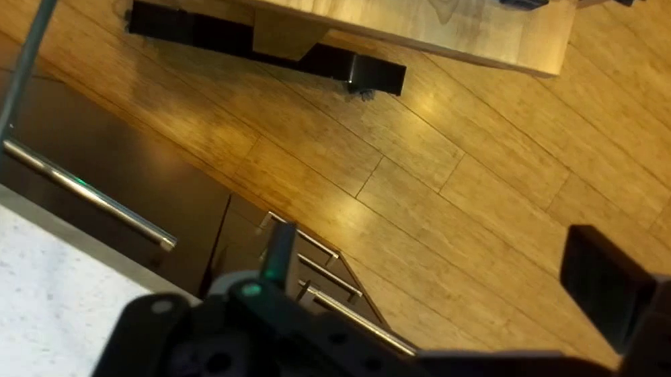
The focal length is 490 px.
camera depth of the spot at (228, 175) (feet) ... 4.1
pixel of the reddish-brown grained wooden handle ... reddish-brown grained wooden handle not visible
